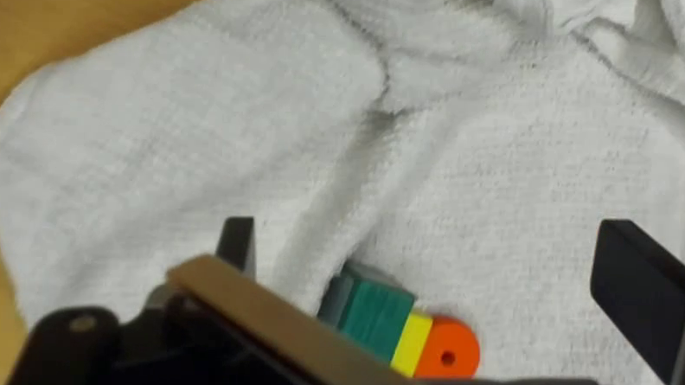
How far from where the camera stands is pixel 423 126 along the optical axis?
30.0cm

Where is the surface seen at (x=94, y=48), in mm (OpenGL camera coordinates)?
(-105, 61, -259)

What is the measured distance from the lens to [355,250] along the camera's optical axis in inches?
11.97

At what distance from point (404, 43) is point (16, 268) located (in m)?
0.191

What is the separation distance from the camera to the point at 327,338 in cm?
9.6

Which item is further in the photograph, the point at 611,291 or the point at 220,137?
the point at 220,137

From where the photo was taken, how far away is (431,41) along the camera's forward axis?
0.272 meters

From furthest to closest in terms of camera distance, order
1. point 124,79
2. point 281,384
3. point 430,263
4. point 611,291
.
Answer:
1. point 430,263
2. point 124,79
3. point 611,291
4. point 281,384

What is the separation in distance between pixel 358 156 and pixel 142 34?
0.362ft

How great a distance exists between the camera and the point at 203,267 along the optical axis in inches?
4.59

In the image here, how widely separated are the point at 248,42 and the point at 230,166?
55 mm

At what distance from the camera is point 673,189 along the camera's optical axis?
34.3 centimetres

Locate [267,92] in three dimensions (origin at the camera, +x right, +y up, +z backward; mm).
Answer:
(-33, 44, -277)

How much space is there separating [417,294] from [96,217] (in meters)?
0.154

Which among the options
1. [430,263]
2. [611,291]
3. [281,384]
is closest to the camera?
[281,384]

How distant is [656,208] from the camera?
0.342 meters

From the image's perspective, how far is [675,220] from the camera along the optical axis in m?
0.347

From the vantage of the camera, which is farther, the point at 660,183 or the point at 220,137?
the point at 660,183

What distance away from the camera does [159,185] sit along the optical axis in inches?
10.75

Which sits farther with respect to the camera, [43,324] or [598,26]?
[598,26]

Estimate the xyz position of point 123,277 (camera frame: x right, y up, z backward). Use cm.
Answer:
(-9.7, -3.7, -27.9)

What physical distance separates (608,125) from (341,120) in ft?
0.463

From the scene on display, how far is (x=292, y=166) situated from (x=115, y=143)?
0.256 feet
